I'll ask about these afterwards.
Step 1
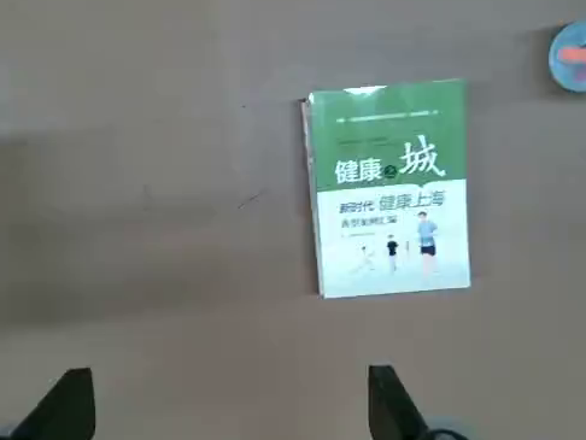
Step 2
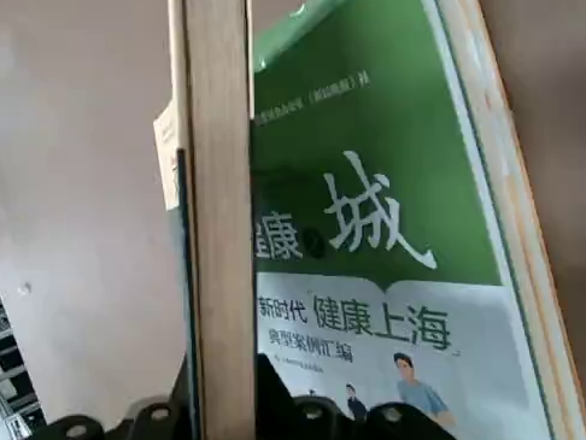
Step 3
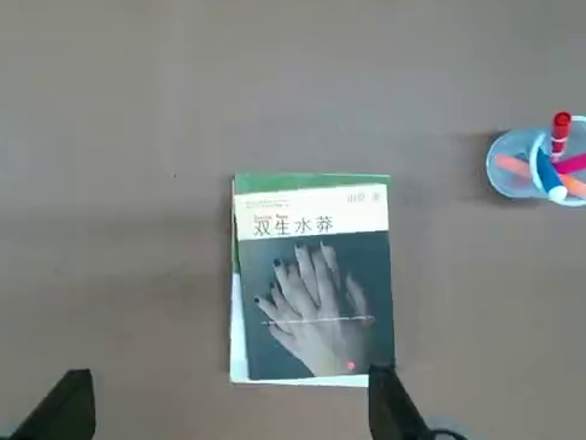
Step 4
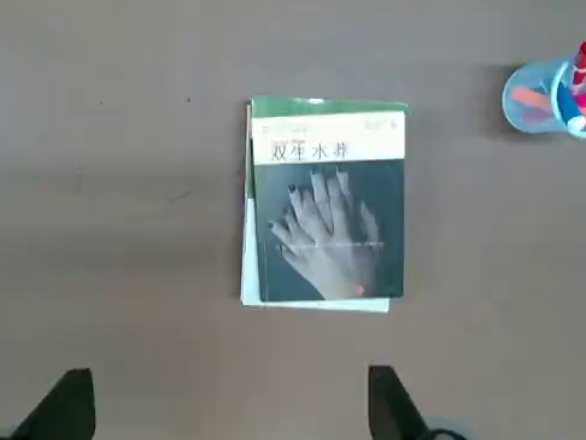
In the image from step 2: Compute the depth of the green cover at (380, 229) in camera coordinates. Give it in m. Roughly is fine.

0.19 m

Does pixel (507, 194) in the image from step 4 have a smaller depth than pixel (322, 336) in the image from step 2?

nope

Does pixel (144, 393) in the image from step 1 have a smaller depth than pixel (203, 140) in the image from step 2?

nope

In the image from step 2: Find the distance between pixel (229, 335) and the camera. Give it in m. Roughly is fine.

0.10 m

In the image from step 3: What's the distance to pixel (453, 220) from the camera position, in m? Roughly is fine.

0.58 m

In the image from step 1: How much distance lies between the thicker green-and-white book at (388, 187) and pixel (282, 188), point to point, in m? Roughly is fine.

0.13 m

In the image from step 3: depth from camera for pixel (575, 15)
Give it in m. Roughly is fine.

0.57 m

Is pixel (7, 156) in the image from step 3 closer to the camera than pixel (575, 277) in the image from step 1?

yep

